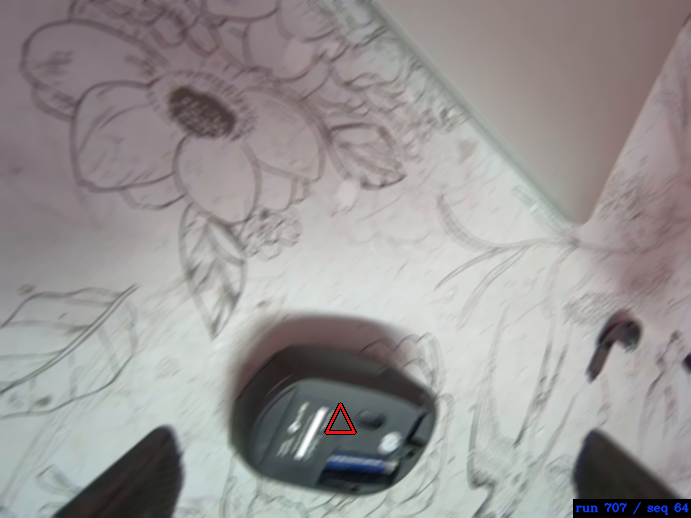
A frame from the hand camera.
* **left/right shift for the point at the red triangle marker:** left 17 mm
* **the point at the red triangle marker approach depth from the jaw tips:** 57 mm
